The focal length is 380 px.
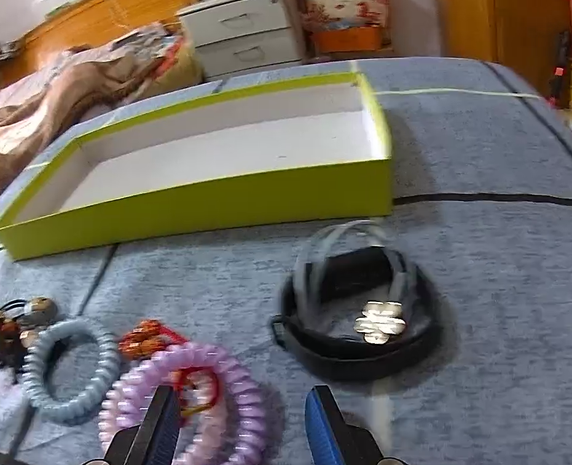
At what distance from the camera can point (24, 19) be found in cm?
162.5

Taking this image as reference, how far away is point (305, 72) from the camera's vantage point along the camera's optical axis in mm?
403

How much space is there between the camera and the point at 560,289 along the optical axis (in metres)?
0.137

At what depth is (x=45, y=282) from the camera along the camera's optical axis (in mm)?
212

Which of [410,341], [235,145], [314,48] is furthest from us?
[314,48]

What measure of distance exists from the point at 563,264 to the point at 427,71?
0.277 m

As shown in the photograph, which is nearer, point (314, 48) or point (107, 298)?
point (107, 298)

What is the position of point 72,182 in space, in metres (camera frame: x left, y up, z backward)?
(0.199, 0.055, -0.319)

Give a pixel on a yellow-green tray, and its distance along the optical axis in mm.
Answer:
(218, 203), 196 mm

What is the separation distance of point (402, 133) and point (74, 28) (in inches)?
81.95

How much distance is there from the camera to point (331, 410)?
96 millimetres

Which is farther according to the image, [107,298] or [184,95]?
[184,95]

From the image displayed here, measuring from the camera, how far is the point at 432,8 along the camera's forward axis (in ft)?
4.732

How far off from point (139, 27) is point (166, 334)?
5.789 ft

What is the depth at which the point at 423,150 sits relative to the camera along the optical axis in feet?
0.781

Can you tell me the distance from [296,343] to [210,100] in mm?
248

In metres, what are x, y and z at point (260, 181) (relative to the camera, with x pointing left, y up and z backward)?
(0.012, 0.025, -0.185)

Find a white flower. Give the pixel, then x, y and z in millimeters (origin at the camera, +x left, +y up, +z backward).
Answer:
[365, 333], at (-30, -35, -132)

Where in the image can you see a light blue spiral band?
[70,376]

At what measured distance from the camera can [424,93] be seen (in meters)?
0.313
